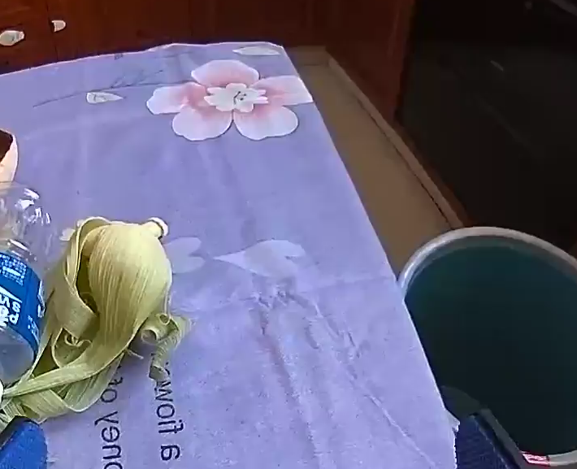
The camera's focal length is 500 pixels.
Query: Work out whether the spot at pixel <366, 362> or the spot at pixel <43, 92> is the more distant one.
[1] the spot at pixel <366, 362> [2] the spot at pixel <43, 92>
Result: [2] the spot at pixel <43, 92>
Query: Depth to the spot at pixel <426, 455>, please.
[1] 1.2 in [2] 4.9 in [3] 9.6 in [4] 2.5 in
Result: [3] 9.6 in
Query: Tell me the distance from the viewpoint to the spot at pixel <302, 47>.
[1] 60.6 in [2] 290.5 in [3] 132.7 in
Result: [1] 60.6 in
